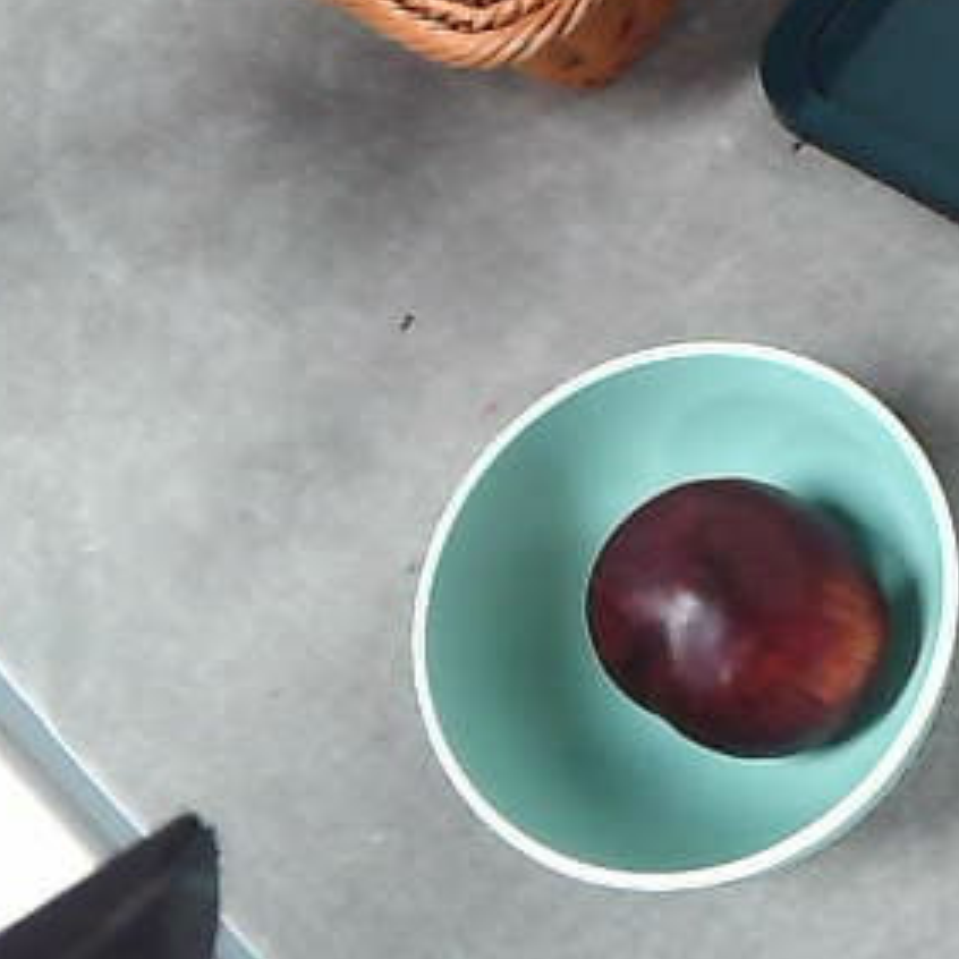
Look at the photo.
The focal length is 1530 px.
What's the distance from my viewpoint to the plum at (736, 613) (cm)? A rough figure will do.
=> Roughly 31 cm from the viewpoint.
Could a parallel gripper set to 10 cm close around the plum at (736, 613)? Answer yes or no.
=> yes
